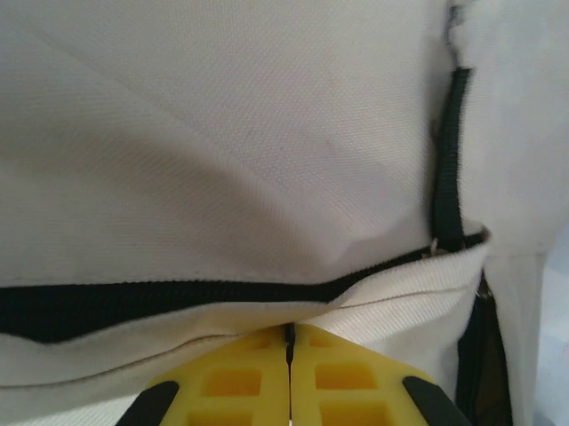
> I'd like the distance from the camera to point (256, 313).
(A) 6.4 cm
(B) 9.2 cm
B
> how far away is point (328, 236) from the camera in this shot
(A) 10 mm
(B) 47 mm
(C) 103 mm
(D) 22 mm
C
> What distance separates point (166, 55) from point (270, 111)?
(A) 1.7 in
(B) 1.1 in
B
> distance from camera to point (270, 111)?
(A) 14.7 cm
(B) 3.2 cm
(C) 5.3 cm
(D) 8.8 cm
D
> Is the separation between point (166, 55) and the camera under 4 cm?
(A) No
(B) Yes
A
